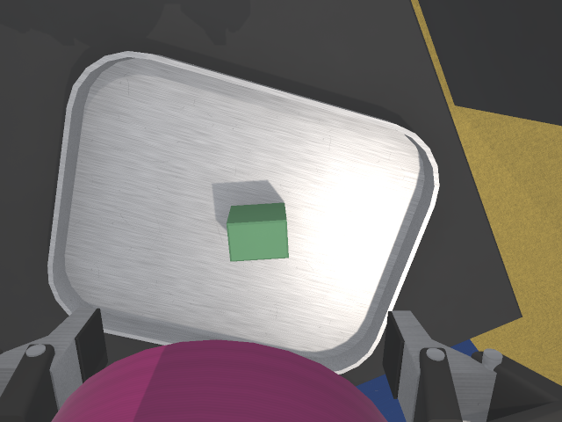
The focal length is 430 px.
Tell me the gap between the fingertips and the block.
approx. 18.1 centimetres

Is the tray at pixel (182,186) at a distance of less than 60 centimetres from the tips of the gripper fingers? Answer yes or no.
yes

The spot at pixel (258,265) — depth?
approx. 37.8 centimetres

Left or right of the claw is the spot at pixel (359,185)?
right

